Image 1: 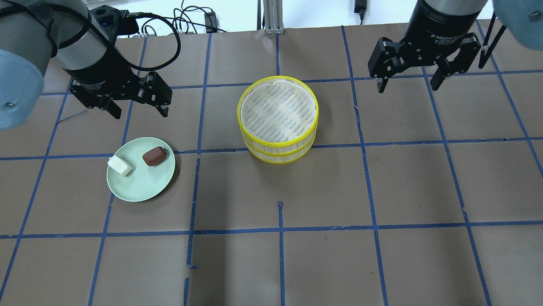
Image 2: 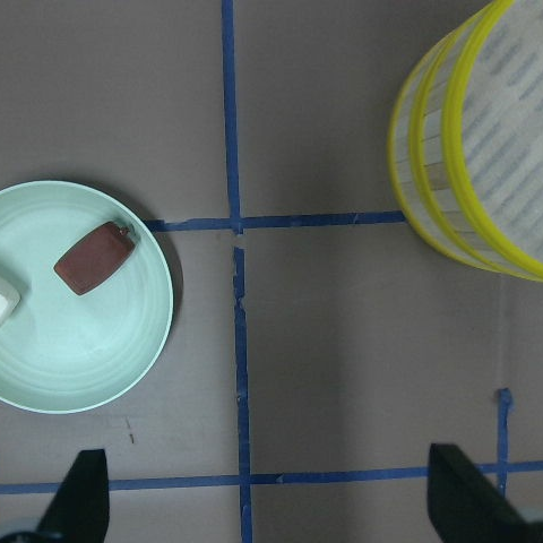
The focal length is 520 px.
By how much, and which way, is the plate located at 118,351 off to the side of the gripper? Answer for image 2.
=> 4.3 inches to the left.
